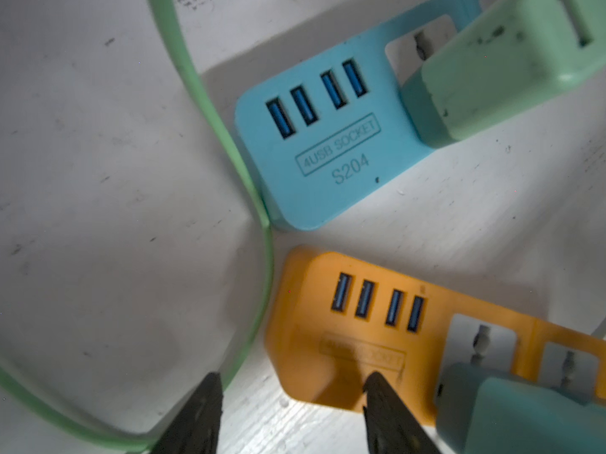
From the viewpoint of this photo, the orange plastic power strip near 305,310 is 3.8in away.
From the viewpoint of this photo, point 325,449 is 5.1in away.
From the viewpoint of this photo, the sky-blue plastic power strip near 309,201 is 3.8in away.
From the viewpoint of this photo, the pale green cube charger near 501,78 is 2.9in away.
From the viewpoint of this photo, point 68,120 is 4.0in away.
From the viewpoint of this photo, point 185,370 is 4.5in away.
